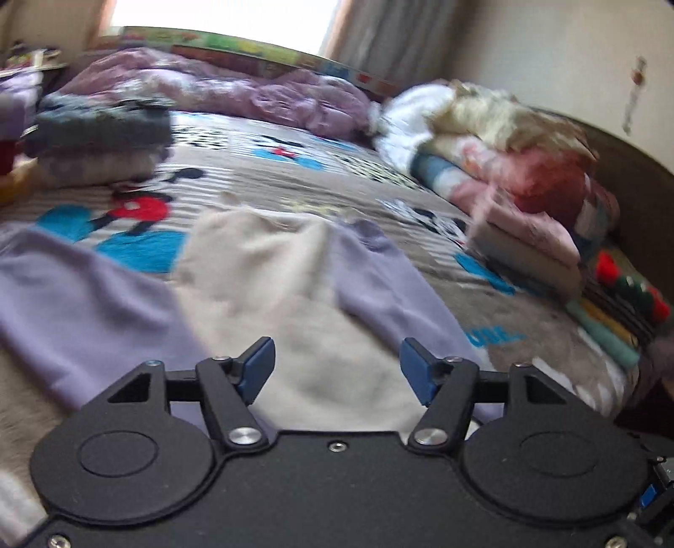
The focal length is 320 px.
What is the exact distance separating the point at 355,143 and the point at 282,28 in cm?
87.3

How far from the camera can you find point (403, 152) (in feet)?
3.46

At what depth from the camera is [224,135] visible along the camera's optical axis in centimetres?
81.0

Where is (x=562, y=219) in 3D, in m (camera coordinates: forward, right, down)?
(0.686, 0.602, -0.141)

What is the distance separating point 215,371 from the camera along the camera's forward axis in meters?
0.09

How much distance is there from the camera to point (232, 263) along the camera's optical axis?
0.27 metres

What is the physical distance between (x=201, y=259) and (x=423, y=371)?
0.22m

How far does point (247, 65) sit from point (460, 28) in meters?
1.41

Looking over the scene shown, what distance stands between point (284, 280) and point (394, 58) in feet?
6.13

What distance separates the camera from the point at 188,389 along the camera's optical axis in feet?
0.28

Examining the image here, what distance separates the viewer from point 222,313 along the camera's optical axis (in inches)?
8.76

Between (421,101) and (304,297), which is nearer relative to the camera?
(304,297)

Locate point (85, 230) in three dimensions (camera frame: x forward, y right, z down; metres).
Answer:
(0.247, -0.266, -0.043)

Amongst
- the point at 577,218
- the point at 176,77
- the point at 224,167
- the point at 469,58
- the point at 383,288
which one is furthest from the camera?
the point at 469,58

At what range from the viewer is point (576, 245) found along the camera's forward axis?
676mm

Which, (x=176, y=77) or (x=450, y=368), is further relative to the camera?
(x=176, y=77)

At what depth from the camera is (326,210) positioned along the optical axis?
503 mm

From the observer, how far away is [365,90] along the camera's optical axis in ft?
5.44

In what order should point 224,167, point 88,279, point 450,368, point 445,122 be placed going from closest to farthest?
point 450,368, point 88,279, point 224,167, point 445,122

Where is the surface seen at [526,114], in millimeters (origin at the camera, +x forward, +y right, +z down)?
(718, 547, -461)

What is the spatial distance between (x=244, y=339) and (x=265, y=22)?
1.86m

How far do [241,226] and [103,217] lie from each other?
16.9 centimetres

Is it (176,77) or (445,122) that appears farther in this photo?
(176,77)
